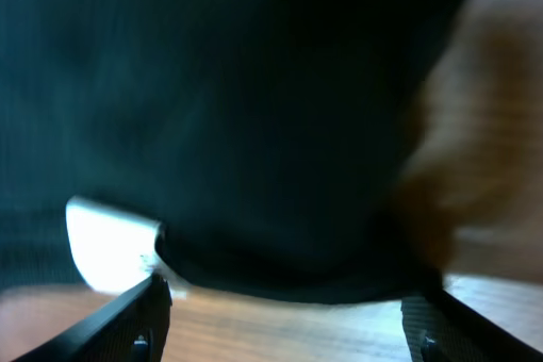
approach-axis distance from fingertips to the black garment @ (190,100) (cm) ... 3.4
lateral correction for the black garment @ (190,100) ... left
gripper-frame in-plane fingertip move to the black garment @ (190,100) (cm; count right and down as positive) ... -3.0, -4.6
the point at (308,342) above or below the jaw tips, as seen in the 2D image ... below
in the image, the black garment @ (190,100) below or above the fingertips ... above
